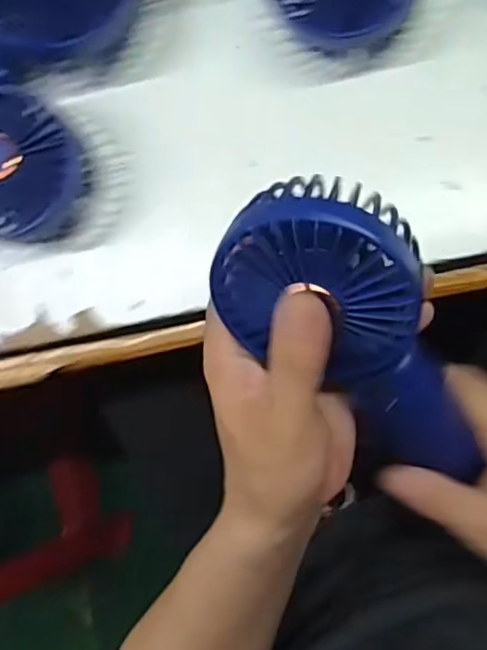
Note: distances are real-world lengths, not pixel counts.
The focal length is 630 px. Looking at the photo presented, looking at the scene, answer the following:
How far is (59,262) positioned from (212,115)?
0.132 m

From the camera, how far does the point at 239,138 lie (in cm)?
38.6

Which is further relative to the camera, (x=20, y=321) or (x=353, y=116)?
(x=20, y=321)

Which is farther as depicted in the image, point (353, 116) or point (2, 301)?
point (2, 301)

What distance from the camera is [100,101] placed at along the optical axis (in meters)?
0.411

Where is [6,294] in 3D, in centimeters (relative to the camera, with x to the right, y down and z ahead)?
(-14.5, -1.9, 43.0)

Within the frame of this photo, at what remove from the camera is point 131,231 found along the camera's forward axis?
0.409 m

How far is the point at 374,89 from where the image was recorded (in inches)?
14.41

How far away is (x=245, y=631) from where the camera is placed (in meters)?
0.341

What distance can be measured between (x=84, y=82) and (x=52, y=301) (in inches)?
5.38

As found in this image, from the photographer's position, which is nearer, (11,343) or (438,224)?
(438,224)

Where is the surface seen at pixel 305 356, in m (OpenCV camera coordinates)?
(0.026, 0.012, 0.250)

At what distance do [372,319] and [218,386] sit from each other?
80mm

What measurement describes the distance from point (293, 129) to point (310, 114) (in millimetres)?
14

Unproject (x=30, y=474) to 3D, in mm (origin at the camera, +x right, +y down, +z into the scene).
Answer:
(-403, 292, 1319)

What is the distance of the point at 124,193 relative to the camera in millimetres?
410

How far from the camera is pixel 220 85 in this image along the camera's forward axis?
38.0cm

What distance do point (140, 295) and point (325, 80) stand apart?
0.172m

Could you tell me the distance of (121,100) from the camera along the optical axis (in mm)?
406

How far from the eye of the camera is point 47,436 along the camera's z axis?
1.320m

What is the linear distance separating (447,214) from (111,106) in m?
0.217
